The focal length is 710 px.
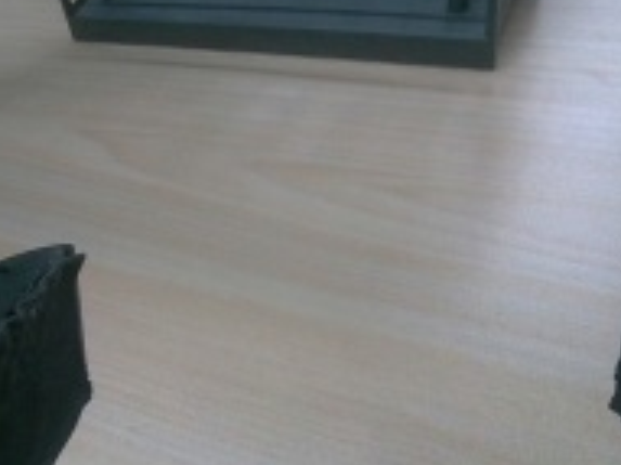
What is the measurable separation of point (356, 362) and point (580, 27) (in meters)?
0.216

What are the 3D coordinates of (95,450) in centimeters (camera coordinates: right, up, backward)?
(-5.0, -5.1, -16.4)

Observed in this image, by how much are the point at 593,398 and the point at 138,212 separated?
0.501ft

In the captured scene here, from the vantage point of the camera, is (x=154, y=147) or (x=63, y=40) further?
(x=63, y=40)

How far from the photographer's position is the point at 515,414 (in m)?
0.159

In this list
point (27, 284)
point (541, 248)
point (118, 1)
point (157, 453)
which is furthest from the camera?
point (118, 1)

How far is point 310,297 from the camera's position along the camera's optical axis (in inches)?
7.76

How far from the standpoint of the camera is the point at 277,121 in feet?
0.914

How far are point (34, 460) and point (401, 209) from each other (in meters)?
0.159

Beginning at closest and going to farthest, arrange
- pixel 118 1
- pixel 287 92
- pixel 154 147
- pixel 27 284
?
pixel 27 284
pixel 154 147
pixel 287 92
pixel 118 1

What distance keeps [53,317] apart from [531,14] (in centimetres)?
30.4

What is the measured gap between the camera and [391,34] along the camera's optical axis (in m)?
0.302

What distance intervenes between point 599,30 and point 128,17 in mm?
226

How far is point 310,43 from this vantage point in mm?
321

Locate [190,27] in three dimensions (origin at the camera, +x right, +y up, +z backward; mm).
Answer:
(-59, 100, -344)

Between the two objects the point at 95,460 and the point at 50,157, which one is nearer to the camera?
the point at 95,460

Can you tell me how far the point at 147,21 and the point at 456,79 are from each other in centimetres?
16.1

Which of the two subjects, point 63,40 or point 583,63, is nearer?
point 583,63

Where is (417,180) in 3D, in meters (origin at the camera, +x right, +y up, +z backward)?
(0.035, 0.017, -0.236)

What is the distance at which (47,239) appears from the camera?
234 mm

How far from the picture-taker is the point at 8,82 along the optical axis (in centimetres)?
34.3

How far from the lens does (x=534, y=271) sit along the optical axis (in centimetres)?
19.5

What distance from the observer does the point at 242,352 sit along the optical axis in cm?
18.3
